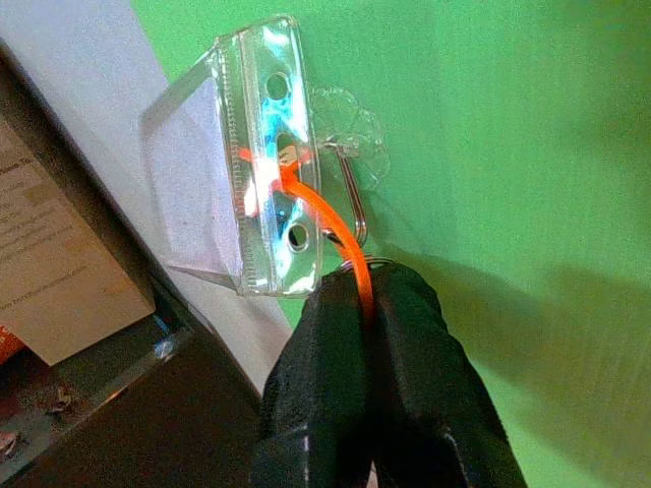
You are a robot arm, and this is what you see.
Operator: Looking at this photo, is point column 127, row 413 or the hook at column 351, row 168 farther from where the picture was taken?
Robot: point column 127, row 413
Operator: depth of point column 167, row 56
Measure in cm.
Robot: 16.0 centimetres
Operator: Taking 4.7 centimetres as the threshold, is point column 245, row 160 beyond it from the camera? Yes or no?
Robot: yes
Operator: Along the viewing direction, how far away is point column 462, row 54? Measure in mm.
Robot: 71 millimetres
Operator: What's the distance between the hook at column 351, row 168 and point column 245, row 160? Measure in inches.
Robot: 1.1 inches
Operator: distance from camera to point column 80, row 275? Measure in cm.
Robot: 56.0 centimetres
